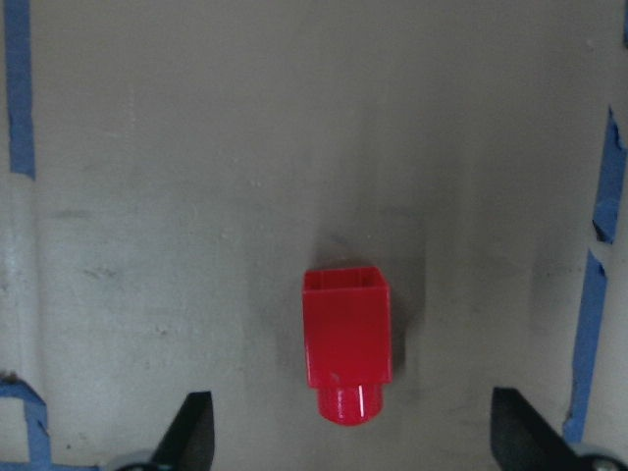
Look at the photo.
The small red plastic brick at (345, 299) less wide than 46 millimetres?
Yes
